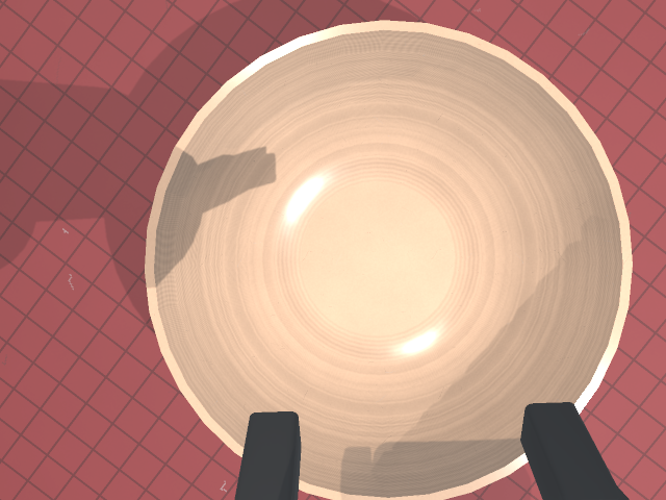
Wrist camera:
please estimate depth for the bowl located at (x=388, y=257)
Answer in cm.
about 22.9 cm

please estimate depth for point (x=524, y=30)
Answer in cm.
about 22.8 cm

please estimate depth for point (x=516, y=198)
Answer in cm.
about 21.2 cm

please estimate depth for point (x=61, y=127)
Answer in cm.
about 23.4 cm

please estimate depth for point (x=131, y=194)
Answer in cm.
about 23.5 cm

